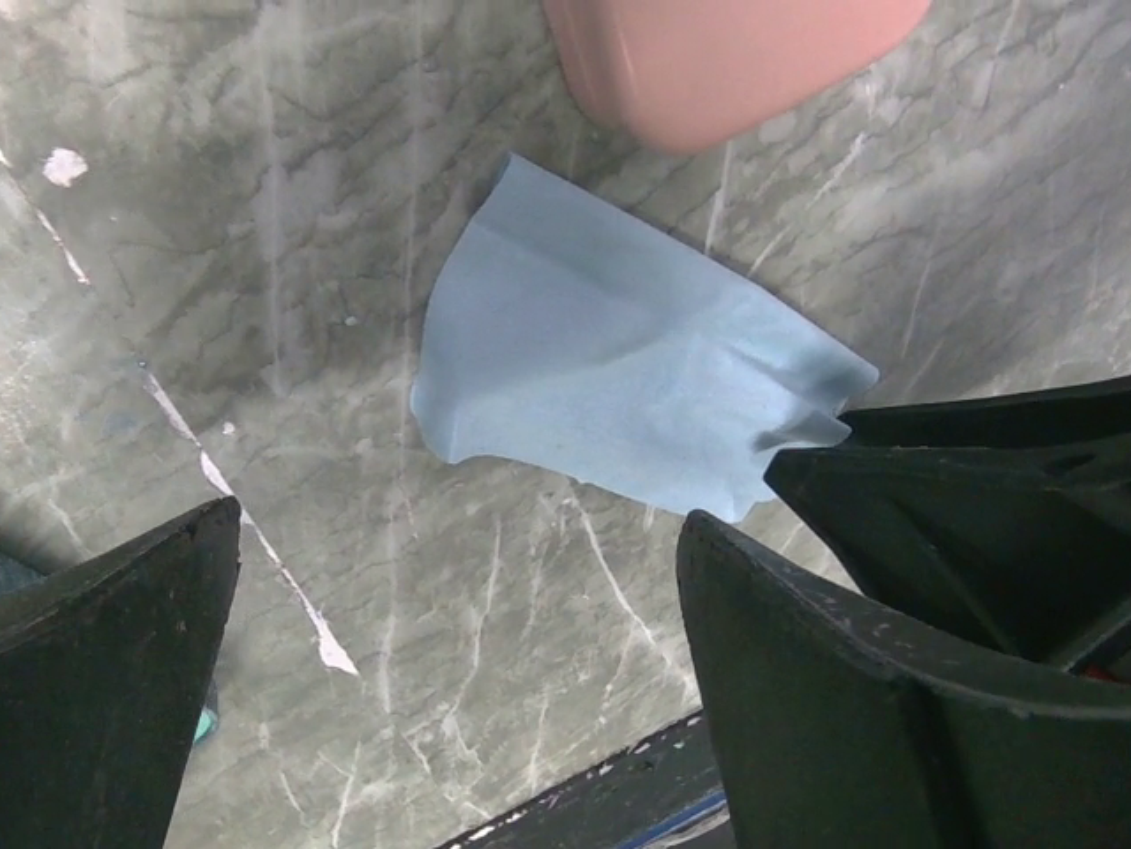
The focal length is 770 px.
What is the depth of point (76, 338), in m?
0.151
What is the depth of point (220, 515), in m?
0.139
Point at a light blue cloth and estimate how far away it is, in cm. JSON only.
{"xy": [622, 370], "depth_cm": 19.9}
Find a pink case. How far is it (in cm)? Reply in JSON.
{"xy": [684, 69], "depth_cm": 13.4}
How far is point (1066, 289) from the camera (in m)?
0.241
